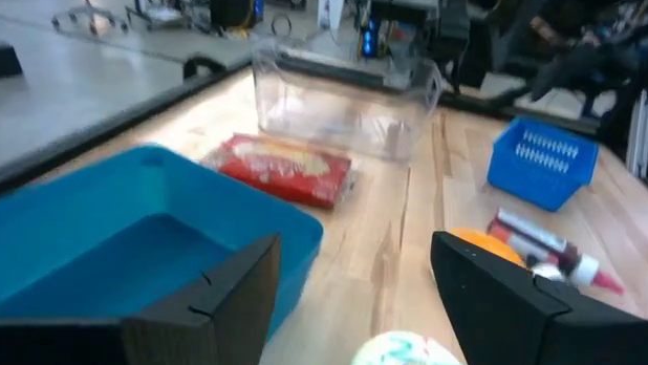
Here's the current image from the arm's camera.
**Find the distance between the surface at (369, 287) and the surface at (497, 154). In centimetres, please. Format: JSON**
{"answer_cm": 27.2}

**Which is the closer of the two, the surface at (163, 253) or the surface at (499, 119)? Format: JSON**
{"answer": "surface at (163, 253)"}

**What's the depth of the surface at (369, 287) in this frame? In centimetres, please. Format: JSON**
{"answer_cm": 28.4}

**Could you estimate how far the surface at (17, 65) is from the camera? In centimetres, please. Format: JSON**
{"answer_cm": 250.9}

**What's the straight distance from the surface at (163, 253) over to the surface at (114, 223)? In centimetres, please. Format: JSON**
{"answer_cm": 5.0}

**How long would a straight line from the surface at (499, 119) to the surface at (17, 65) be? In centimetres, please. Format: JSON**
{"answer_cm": 327.4}

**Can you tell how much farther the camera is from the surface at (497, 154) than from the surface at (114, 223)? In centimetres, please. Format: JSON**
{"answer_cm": 14.9}

